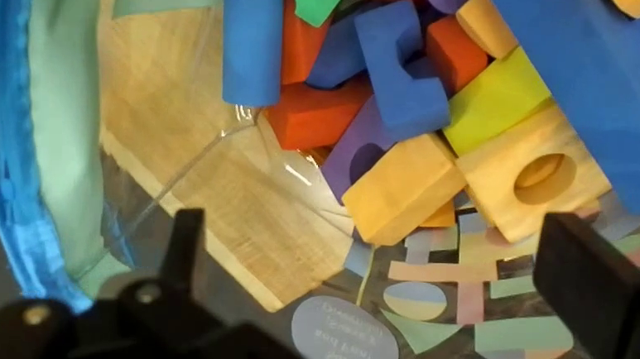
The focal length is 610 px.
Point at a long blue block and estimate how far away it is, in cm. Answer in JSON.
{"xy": [592, 75], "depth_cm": 30.7}
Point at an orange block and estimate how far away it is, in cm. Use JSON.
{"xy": [405, 187], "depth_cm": 38.9}
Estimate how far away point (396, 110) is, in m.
0.354
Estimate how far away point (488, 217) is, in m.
0.400
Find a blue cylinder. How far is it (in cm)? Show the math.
Location: (252, 43)
Edges: (222, 43), (281, 45)
Size in pixels = sqrt((281 - 222)^2 + (45 - 43)^2) = 59 px
Physical size ≈ 3.7 cm
Distance from the camera = focal length * physical size / size in pixels = 610 * 3.7 / 59 = 38.3 cm
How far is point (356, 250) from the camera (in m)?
0.409
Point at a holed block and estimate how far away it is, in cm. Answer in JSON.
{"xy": [502, 200], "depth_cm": 37.4}
